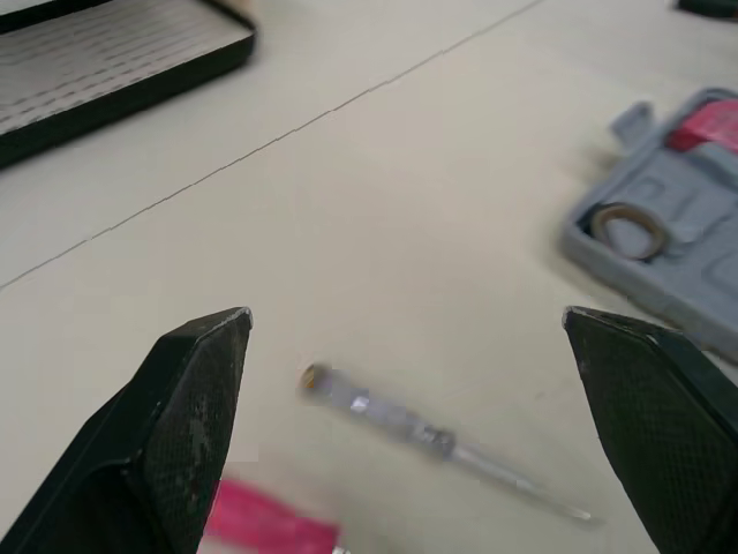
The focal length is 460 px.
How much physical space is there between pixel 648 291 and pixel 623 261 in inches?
0.75

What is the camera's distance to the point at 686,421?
0.209 ft

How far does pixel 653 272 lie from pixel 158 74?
0.384 metres

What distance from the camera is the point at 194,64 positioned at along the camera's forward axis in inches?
14.80

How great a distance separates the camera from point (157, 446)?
0.059m

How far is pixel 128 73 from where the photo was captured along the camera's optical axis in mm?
374

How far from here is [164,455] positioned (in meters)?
0.060

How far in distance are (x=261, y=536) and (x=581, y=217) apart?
222 mm

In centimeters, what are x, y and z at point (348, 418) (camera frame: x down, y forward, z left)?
(6.3, 20.4, 1.0)

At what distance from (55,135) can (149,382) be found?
0.358m

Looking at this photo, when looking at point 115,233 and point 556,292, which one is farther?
point 115,233

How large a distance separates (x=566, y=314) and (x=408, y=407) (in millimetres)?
119

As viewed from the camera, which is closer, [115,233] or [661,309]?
[661,309]

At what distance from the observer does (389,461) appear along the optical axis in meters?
0.193

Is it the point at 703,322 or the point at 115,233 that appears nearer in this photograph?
the point at 703,322

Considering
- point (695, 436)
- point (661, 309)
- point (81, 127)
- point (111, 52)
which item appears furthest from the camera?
point (111, 52)

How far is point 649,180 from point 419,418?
214 millimetres

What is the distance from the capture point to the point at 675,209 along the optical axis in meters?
0.268

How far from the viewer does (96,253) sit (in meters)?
0.274

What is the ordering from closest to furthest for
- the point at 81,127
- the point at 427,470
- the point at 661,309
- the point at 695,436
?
the point at 695,436, the point at 427,470, the point at 661,309, the point at 81,127

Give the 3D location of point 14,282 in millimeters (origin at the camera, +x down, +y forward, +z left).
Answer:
(2, 262, 211)

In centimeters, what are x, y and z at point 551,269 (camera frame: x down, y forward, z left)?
(-0.5, 25.0, -9.9)

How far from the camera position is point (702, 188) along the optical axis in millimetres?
280
